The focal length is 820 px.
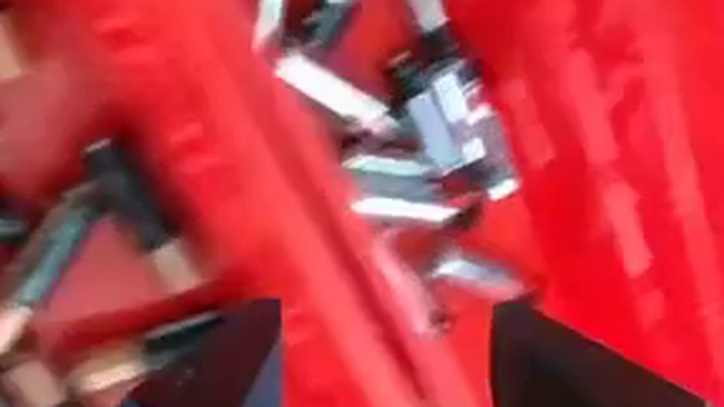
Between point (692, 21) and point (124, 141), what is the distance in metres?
0.14

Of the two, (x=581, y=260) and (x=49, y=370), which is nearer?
(x=49, y=370)

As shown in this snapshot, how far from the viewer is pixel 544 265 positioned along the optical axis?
310 mm

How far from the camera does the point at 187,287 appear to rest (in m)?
0.22

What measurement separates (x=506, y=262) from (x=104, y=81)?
16.2 centimetres

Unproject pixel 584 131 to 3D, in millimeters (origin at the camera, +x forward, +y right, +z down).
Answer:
(238, 63, -20)

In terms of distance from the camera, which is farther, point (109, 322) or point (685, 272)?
point (685, 272)

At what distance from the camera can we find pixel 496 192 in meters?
0.28

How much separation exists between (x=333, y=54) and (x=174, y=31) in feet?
0.40

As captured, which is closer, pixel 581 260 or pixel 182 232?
pixel 182 232

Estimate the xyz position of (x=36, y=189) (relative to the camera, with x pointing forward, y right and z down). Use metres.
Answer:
(0.202, -0.084, -0.004)

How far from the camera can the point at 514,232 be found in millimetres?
300

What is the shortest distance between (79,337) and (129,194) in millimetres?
48

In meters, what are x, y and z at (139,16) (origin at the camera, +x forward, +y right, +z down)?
(0.125, -0.035, -0.030)

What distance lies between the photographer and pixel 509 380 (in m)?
0.10

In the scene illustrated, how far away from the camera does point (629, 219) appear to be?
25.0cm

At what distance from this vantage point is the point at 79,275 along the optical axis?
0.706 feet

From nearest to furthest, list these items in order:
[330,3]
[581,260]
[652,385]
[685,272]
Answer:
[652,385] < [330,3] < [685,272] < [581,260]

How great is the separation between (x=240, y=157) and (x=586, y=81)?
124 mm

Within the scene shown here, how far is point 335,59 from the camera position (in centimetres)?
24.0

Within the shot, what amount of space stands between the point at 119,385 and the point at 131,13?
132 mm

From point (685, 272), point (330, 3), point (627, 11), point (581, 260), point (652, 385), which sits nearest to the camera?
point (652, 385)

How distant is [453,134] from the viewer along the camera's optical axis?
0.26 meters
